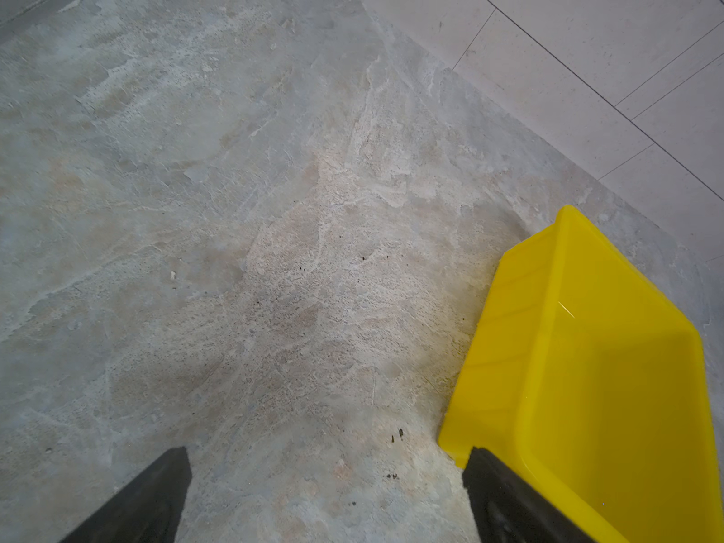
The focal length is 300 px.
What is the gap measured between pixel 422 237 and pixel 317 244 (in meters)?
0.11

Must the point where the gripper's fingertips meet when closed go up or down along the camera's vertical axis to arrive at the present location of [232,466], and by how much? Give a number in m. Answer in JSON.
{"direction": "down", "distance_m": 0.048}

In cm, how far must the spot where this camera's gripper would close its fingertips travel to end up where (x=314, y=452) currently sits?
10.6

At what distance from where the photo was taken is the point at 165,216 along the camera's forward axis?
7.57 inches

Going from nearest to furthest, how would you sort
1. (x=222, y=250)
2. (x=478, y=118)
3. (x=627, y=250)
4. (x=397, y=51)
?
(x=222, y=250), (x=397, y=51), (x=478, y=118), (x=627, y=250)

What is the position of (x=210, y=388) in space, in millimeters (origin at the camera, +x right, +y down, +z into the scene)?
(-89, 64, 169)

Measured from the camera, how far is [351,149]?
0.30 metres

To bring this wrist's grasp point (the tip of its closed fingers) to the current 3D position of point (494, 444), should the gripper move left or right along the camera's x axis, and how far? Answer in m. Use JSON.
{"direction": "right", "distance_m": 0.085}

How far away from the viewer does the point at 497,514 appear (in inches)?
3.17

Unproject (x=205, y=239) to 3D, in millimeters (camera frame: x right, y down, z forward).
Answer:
(-108, -20, 200)

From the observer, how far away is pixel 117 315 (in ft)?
0.52

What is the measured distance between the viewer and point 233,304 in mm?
193

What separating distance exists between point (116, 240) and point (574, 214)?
35.7 centimetres

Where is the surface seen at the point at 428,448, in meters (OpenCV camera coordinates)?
(0.046, 0.119, 0.220)

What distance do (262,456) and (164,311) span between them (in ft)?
0.33

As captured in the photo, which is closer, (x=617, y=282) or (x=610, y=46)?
(x=617, y=282)

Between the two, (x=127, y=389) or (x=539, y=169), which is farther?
(x=539, y=169)

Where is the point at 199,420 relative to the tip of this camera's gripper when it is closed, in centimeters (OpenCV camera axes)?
(-8.2, 2.5, 6.8)

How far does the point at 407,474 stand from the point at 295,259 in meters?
0.16

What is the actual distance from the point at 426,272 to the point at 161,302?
0.21 metres

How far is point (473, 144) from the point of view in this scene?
411 millimetres

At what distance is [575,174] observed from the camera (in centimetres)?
51.6

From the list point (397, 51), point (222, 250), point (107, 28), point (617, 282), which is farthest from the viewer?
point (397, 51)

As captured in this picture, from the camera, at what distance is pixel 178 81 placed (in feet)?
0.78

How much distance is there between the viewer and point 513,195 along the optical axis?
407 millimetres

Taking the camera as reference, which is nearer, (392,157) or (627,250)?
(392,157)

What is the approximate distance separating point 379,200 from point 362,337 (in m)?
0.13
